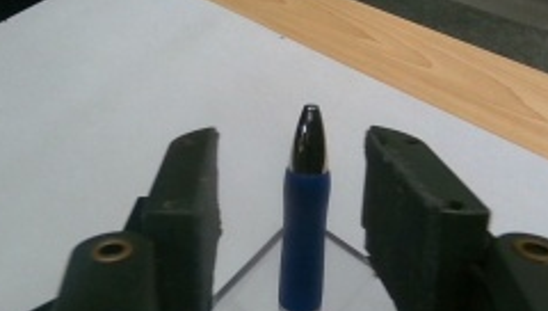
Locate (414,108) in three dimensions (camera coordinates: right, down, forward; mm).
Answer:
(86, -29, 311)

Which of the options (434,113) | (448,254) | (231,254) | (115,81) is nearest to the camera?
(448,254)

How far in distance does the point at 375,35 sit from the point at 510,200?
18.1cm

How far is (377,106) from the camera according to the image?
0.313 metres

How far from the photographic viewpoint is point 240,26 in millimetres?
378

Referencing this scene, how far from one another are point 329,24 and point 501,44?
4.033ft

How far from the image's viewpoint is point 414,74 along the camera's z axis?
36.2 cm

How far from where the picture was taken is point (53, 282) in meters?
0.238

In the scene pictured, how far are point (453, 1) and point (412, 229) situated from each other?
1.708 metres

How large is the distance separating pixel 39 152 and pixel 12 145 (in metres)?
0.021

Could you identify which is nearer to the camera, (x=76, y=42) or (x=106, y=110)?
(x=106, y=110)

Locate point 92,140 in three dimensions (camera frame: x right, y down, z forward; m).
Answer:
(-0.113, -0.009, 0.303)

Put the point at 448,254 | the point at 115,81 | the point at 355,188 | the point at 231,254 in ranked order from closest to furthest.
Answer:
1. the point at 448,254
2. the point at 231,254
3. the point at 355,188
4. the point at 115,81

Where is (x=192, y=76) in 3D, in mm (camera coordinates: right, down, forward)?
(-56, -55, 340)

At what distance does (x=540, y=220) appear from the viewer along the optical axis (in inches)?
9.99

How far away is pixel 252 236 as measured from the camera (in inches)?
9.97

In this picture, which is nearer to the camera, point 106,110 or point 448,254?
point 448,254

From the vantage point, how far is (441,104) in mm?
342

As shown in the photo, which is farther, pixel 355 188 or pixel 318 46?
pixel 318 46

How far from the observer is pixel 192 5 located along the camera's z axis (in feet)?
1.318

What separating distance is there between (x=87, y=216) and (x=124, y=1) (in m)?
0.223

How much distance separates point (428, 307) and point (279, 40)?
0.306m

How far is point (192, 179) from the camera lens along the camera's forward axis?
0.270 ft
